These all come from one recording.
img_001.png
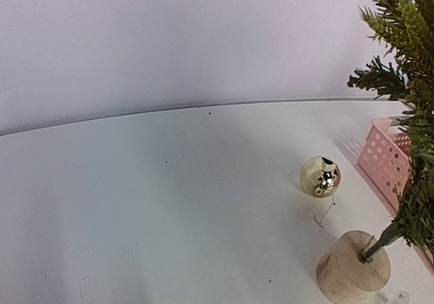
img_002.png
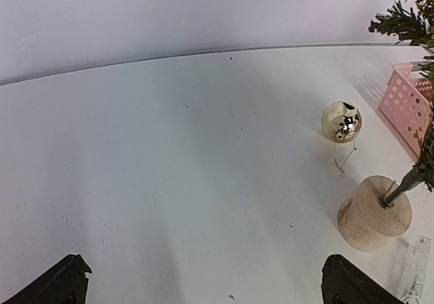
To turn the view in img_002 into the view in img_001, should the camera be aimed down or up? up
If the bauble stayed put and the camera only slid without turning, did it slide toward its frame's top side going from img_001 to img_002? no
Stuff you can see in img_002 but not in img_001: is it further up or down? down
